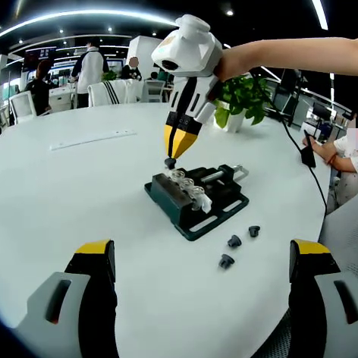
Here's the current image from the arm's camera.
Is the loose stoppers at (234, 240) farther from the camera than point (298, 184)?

Nope

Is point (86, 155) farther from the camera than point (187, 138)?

Yep

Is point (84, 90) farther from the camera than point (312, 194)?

Yep

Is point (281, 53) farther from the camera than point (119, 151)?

Nope

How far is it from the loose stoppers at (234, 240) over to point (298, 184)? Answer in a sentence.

The estimated distance from point (298, 184) to the loose stoppers at (234, 240) is 0.329 metres.

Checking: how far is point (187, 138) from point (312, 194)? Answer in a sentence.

A string stretched from point (187, 138) to point (312, 194) would measure 0.386 metres.

